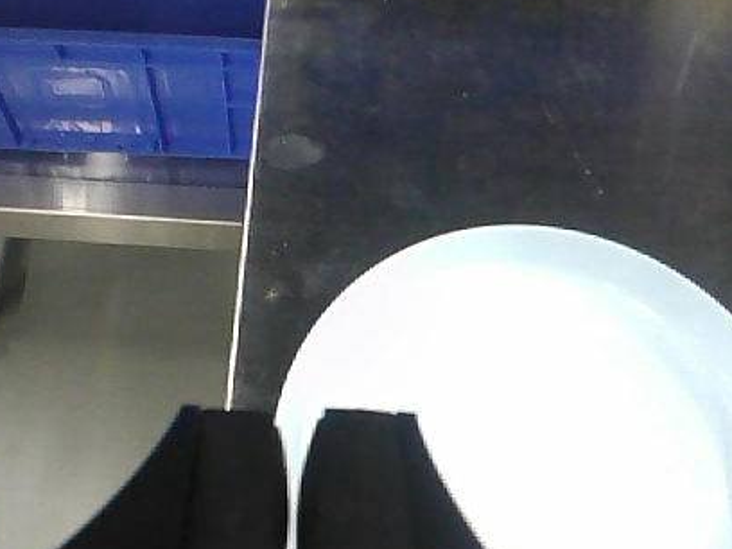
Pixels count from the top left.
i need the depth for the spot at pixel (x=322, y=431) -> 0.108 m
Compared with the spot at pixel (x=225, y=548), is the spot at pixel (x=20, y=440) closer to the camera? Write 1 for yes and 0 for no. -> 0
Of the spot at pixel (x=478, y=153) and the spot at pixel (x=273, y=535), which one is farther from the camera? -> the spot at pixel (x=478, y=153)
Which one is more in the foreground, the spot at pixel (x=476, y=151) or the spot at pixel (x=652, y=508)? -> the spot at pixel (x=652, y=508)
